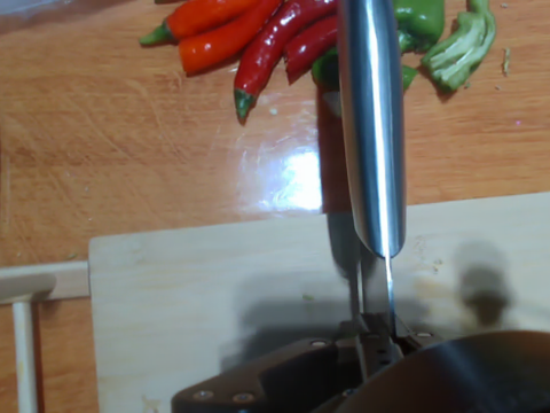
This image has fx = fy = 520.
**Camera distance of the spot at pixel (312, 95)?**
The spot at pixel (312, 95) sits about 301 millimeters away.

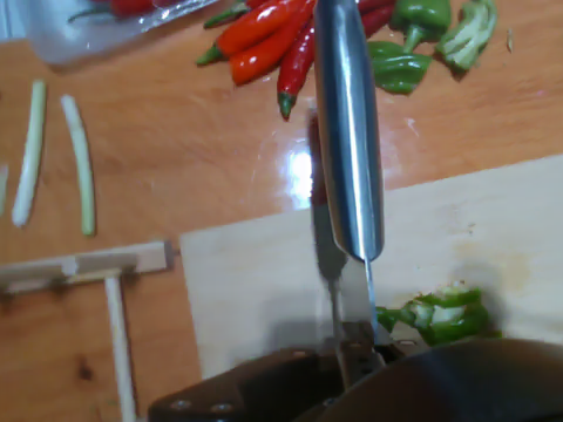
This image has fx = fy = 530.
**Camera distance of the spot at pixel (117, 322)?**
The spot at pixel (117, 322) sits about 357 millimeters away.

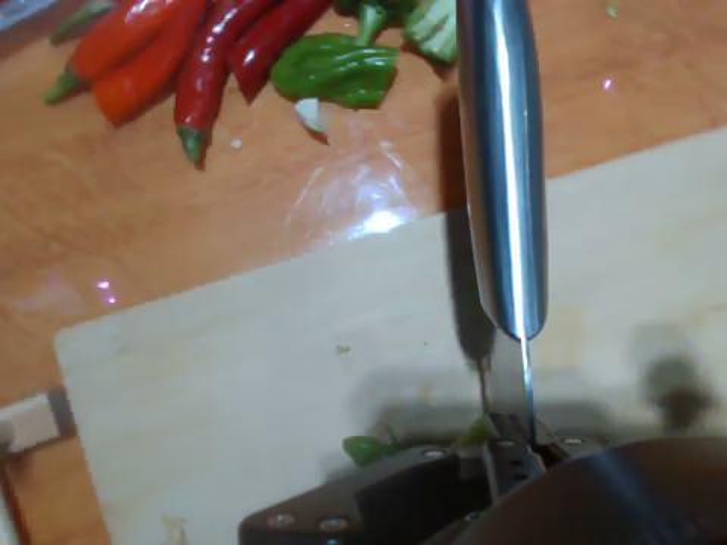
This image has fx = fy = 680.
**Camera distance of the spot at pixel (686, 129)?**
The spot at pixel (686, 129) sits about 297 millimeters away.

